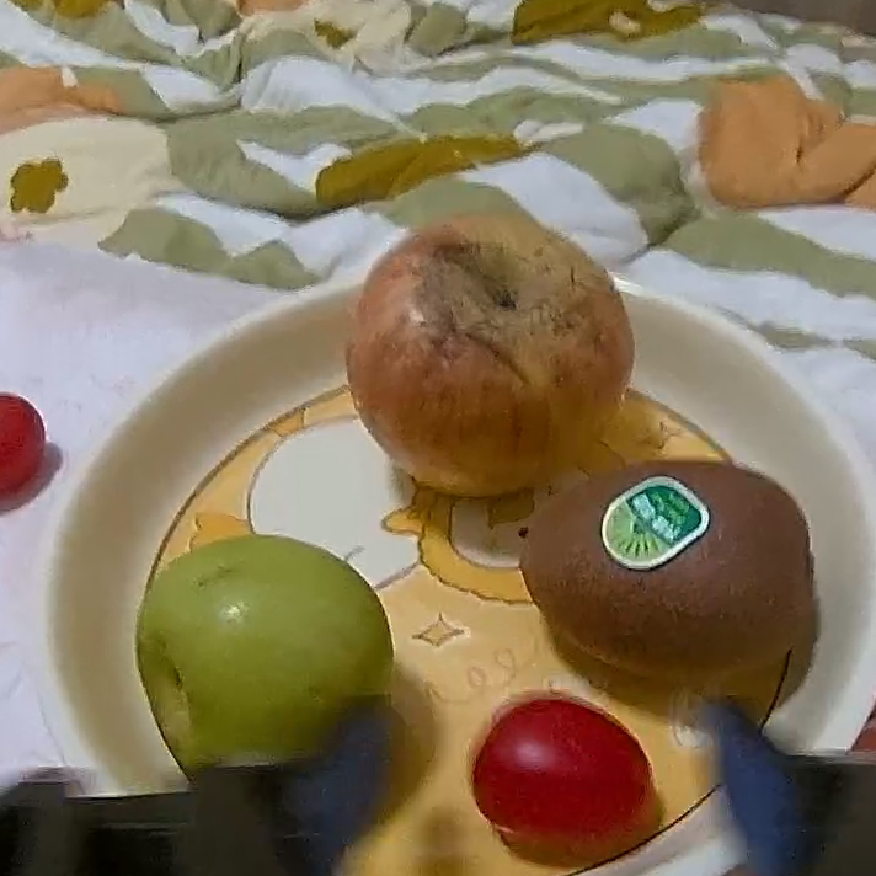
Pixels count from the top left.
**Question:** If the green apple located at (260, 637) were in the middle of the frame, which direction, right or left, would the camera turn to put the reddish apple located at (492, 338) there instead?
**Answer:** right

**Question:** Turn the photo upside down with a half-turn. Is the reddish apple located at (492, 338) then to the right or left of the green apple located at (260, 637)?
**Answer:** left

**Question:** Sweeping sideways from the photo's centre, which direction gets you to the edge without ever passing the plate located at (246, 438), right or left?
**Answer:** right

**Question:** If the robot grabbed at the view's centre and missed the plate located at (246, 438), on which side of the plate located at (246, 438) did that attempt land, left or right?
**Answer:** right

